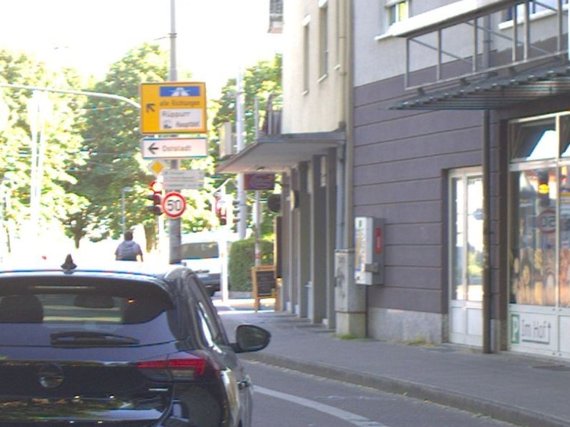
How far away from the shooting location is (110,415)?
10882 millimetres

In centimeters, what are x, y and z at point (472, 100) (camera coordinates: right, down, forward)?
(224, -135, 2966)

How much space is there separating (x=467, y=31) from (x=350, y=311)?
1286 centimetres

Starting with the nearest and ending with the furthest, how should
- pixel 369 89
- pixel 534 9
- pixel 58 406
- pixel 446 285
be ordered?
1. pixel 58 406
2. pixel 534 9
3. pixel 446 285
4. pixel 369 89

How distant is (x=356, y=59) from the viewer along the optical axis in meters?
42.6

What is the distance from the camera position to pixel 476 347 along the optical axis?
33808 mm

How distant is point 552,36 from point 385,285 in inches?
337

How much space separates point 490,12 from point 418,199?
8.87 m

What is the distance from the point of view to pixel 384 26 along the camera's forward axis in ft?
128

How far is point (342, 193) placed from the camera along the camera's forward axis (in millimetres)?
46337

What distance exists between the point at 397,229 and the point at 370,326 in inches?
77.0

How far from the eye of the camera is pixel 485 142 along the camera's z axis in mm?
33435

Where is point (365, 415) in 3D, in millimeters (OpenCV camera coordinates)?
(769, 1925, 23486)

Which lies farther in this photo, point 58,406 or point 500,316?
point 500,316

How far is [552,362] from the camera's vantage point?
29.9 metres

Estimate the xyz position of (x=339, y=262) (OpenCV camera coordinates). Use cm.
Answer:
(103, 93, 4632)

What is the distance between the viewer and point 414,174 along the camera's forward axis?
37105 millimetres

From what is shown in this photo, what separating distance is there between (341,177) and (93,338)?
3533cm

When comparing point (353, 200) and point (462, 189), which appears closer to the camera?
point (462, 189)

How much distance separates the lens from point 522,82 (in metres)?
27.2

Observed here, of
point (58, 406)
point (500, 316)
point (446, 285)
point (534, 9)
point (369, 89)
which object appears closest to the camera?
point (58, 406)

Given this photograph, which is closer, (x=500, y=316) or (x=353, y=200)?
(x=500, y=316)

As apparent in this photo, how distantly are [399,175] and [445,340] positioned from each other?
11.8 feet
